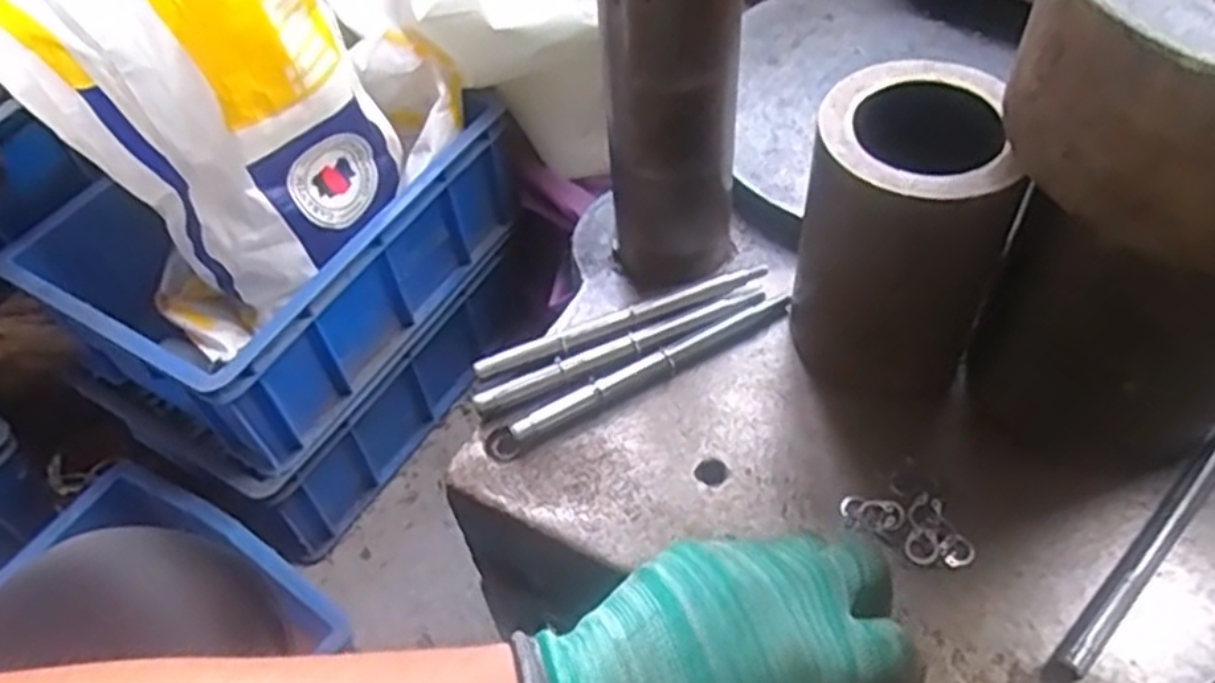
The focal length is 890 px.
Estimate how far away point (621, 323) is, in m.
0.462
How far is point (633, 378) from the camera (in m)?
0.448
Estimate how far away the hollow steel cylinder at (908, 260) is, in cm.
41.6
